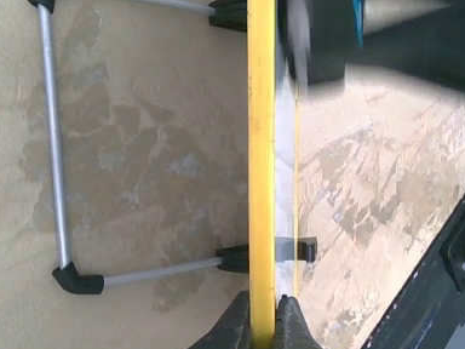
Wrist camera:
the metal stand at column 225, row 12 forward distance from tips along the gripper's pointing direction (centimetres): 20.5
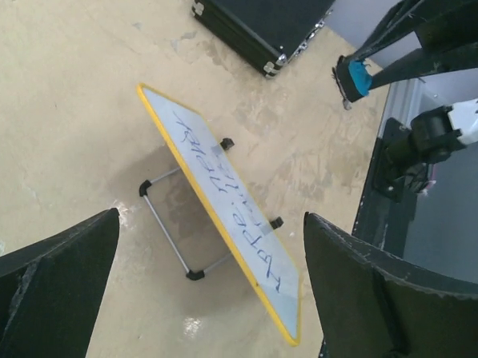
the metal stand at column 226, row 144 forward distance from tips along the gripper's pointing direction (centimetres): 27.9
